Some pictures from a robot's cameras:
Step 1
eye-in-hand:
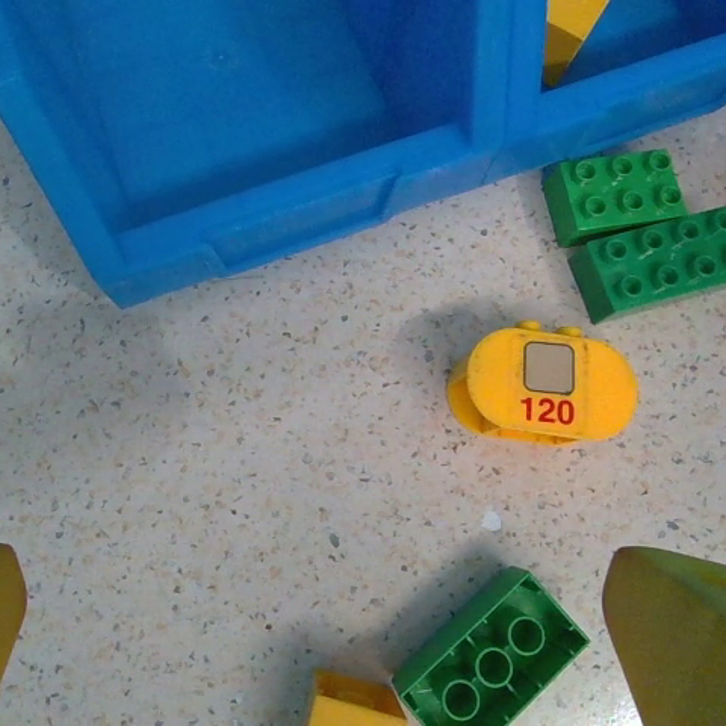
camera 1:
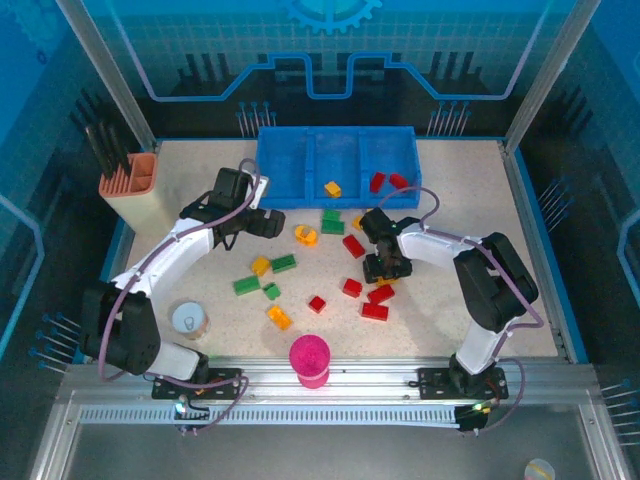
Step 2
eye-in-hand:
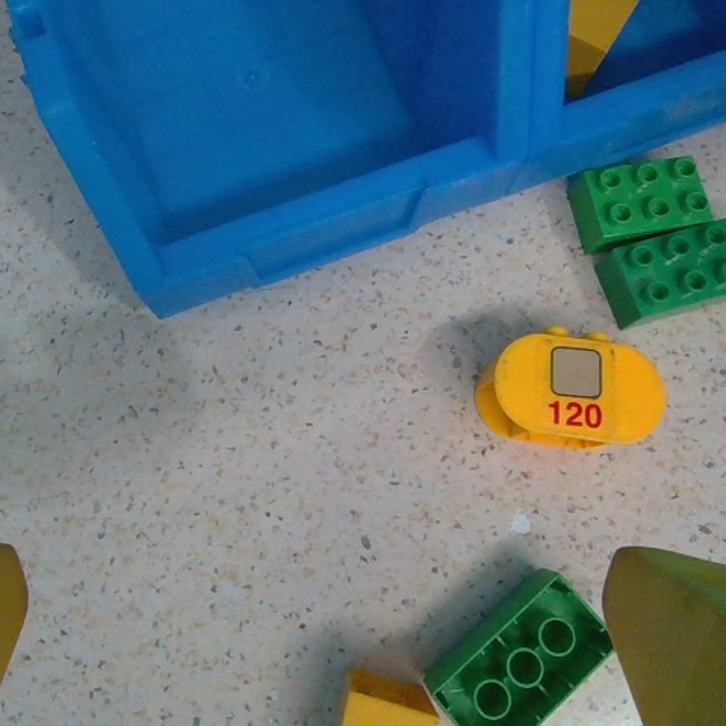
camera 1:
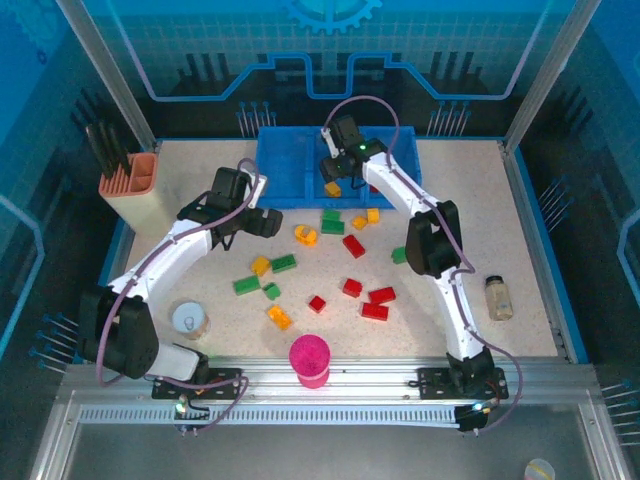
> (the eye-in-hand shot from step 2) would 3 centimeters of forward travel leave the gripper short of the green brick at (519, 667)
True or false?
true
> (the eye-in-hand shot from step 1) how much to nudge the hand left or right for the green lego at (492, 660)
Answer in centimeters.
right by 6.6 centimeters
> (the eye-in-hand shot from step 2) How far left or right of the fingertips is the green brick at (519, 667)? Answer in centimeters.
right by 7.7 centimeters
